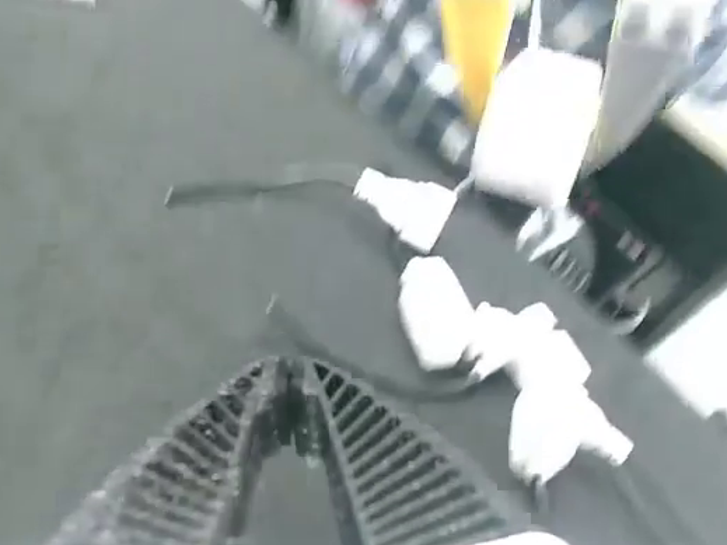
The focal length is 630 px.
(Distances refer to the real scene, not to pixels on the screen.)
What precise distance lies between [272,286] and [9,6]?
22.3cm

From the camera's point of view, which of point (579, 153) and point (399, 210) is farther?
point (399, 210)

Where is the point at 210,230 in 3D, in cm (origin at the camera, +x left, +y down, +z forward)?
(7.5, -2.1, 30.9)

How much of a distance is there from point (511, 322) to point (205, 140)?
20.0cm

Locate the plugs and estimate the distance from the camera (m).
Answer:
[443, 314], 0.321 m

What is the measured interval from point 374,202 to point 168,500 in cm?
32.2

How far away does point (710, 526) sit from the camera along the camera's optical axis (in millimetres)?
350

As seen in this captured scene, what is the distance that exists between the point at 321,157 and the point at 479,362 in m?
0.166

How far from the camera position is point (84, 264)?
0.843ft

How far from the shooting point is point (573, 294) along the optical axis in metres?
0.452

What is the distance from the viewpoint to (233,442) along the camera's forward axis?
10.1cm

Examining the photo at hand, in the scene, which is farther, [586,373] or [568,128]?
[586,373]

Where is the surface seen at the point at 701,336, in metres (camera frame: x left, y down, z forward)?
(-0.785, 0.150, 1.511)

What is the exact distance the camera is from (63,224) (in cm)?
26.5

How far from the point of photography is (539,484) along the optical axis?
30.2 cm

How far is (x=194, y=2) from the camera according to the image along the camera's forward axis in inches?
18.51

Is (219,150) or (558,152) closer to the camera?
(558,152)

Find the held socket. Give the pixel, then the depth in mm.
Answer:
(537, 123), 204 mm

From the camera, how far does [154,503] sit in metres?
0.087
